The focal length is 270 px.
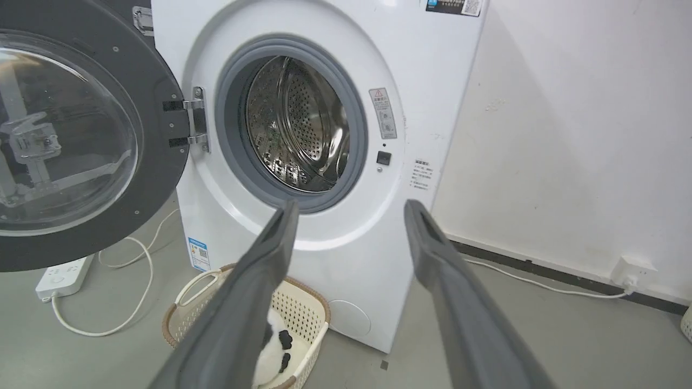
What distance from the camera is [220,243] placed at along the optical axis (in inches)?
26.53

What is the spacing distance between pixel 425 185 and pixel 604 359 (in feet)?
2.456

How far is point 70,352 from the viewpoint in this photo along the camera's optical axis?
0.541 meters

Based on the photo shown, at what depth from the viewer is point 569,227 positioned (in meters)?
0.838

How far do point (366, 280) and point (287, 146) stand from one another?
480mm

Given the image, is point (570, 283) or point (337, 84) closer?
point (337, 84)

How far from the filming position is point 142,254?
841 mm

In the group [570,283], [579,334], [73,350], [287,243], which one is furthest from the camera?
[570,283]

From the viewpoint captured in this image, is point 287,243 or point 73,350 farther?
point 73,350

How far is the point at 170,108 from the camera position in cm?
50.9

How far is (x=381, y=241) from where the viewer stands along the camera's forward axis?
48.6cm

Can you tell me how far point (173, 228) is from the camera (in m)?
0.983

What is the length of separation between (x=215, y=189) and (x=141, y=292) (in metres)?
0.387

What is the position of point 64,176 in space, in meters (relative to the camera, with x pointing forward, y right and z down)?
(0.413, -0.455, -0.024)

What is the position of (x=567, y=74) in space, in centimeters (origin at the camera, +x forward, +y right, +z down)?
(69.6, 60.0, -31.5)

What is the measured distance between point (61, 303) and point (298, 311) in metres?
0.625

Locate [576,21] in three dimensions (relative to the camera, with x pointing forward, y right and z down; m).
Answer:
(0.646, 0.589, -0.434)

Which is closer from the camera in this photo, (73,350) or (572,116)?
(73,350)

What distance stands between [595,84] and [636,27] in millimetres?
150

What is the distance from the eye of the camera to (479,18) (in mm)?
317

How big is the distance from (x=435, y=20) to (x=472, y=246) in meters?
0.848

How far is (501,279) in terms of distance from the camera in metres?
0.904

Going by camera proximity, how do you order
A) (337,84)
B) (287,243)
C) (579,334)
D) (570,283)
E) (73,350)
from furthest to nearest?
(570,283) > (579,334) > (73,350) > (337,84) > (287,243)
